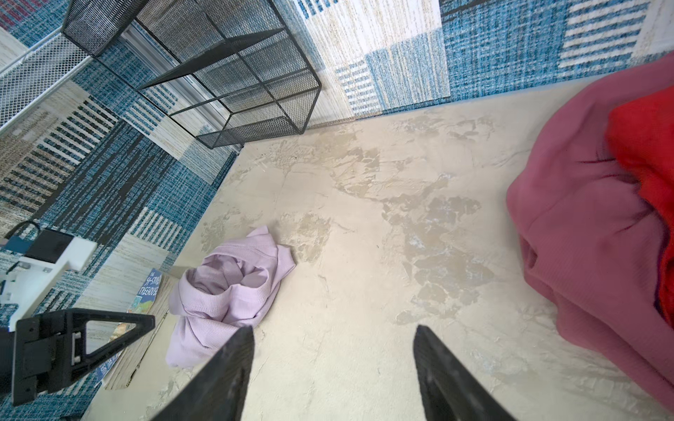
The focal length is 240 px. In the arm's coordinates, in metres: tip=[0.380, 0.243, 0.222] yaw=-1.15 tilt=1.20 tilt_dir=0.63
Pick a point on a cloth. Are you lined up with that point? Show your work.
Cloth: at (223, 294)
Where the gripper would land, going straight down: (429, 383)
Error right in the image: about -0.253 m
Error up in the image: about 0.108 m
Image right, in the arm's axes = (cos(yaw), sin(yaw)) = (cos(-1.15), sin(-1.15)) = (0.408, -0.913)
Image up, in the arm's axes = (-sin(yaw), cos(yaw)) = (0.913, 0.408)
Move = error right * image right + error up * image up = -0.253 * (0.408, -0.913) + 0.108 * (0.913, 0.408) = (-0.005, 0.275) m
Target = tip + move = (0.380, 0.243) + (-0.005, 0.275) = (0.375, 0.518) m
Distance to move = sqrt((-0.005)^2 + 0.275^2) = 0.275 m
Lined up (within 0.02 m)? 0.275 >= 0.02, so no
